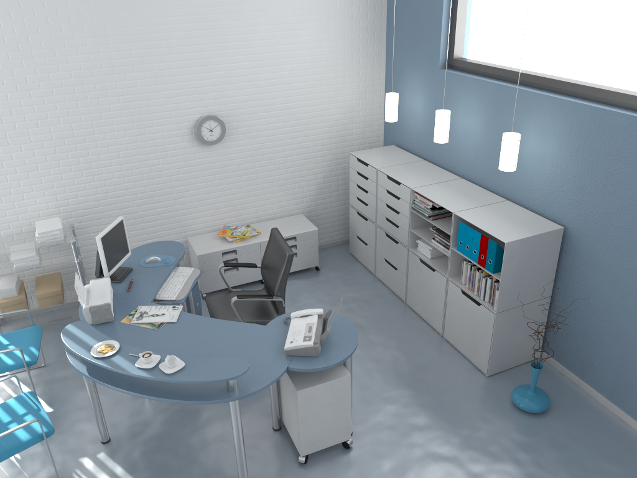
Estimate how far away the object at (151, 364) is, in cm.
305.5
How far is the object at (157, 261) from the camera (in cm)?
442.8
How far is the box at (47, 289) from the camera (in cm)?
485.2
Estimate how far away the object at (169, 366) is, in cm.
301.5
